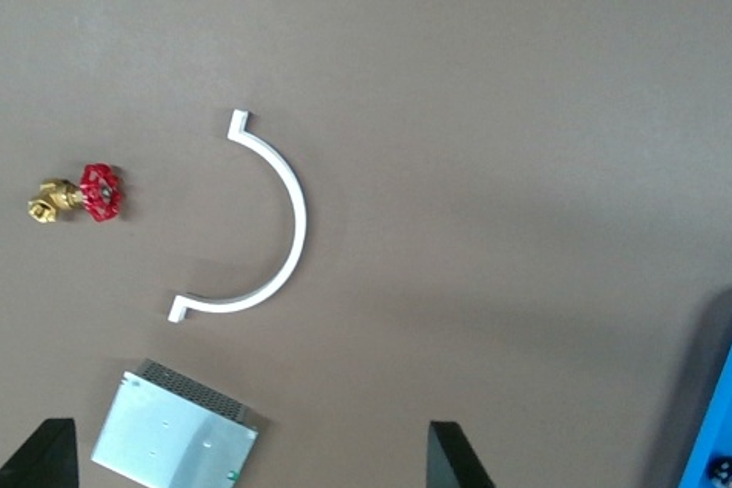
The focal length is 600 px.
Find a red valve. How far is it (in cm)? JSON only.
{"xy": [97, 183], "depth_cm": 50.4}
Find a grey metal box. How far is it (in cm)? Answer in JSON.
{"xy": [177, 436], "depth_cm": 54.0}
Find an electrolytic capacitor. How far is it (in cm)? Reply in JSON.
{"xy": [731, 476], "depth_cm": 50.8}
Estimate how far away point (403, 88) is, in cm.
50.7
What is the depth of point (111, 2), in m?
0.518
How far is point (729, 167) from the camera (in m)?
0.492
